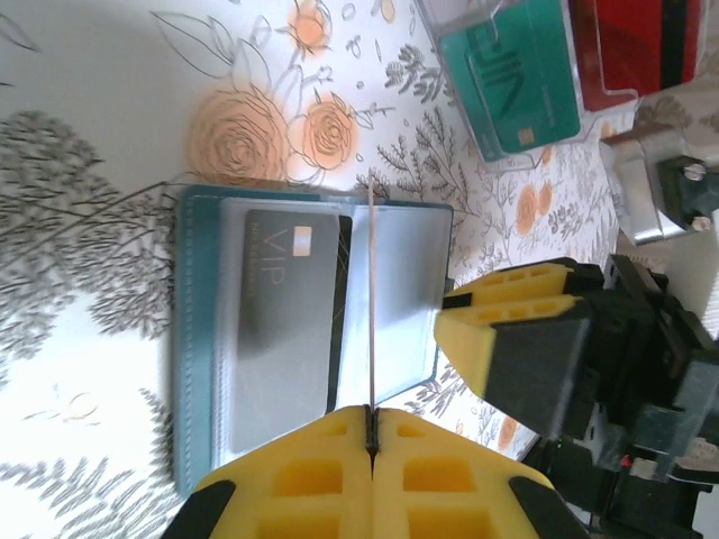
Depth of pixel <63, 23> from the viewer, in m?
0.105 metres.
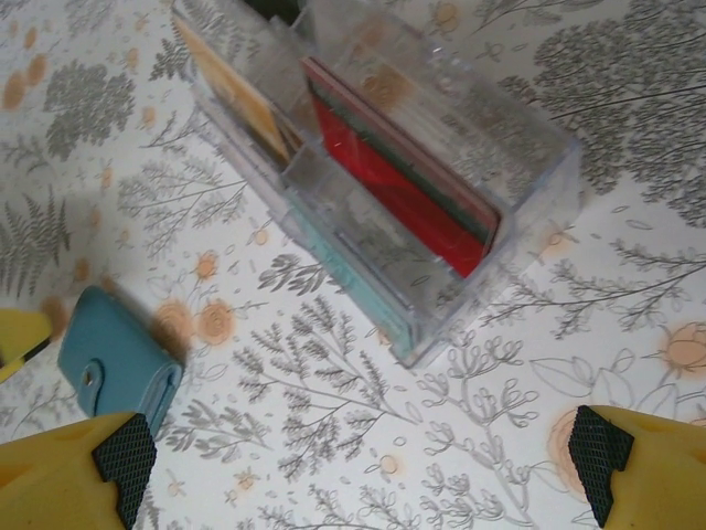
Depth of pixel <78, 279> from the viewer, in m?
0.349 metres.
